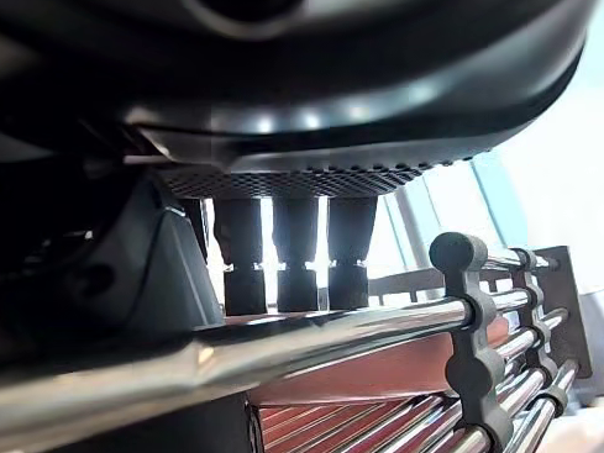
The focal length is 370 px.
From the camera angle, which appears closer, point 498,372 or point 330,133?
point 330,133

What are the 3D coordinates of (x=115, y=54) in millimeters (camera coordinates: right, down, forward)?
(-23, -22, 47)

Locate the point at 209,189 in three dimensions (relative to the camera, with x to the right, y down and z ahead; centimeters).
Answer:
(-2.5, -1.0, 10.0)

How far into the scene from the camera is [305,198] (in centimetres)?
12.1

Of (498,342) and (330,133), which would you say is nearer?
(330,133)

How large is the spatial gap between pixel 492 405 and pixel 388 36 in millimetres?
97

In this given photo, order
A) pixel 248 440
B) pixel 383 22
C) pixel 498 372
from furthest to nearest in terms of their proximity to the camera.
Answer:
pixel 498 372 > pixel 248 440 > pixel 383 22

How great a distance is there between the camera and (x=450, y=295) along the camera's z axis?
111 mm

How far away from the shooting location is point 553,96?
0.062 m

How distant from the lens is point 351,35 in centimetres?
4.8

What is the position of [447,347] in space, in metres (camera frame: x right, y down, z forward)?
(0.049, 0.041, 0.126)

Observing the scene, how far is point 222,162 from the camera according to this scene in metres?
0.064

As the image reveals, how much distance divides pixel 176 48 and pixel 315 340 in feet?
0.158

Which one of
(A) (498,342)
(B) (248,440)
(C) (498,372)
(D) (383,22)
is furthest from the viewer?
(A) (498,342)

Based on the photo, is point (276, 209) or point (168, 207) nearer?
point (168, 207)

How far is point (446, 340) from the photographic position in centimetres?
12.6

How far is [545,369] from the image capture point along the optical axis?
0.145 meters

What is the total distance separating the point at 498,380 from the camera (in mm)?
101

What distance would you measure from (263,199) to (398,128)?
6.3 cm

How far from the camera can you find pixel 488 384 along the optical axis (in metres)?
0.099

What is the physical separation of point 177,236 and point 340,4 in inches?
1.63

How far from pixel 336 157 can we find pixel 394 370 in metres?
0.093
